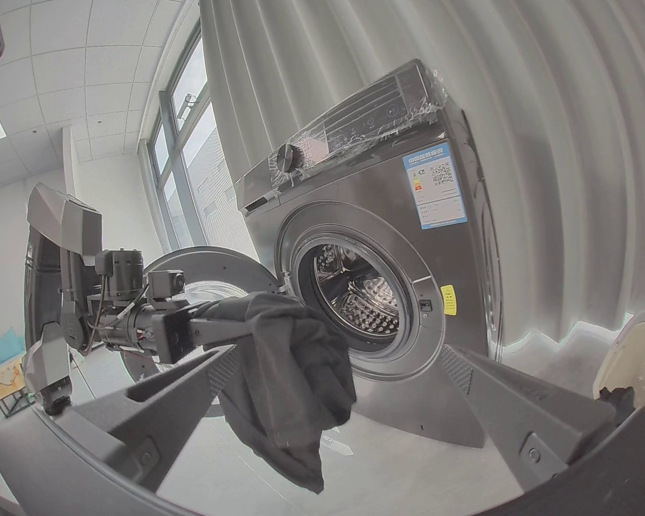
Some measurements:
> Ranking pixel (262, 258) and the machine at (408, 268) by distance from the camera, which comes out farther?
pixel (262, 258)
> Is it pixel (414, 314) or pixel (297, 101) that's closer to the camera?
pixel (414, 314)
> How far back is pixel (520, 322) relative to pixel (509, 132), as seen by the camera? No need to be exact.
0.13 m
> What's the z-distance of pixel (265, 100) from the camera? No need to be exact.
0.91 m
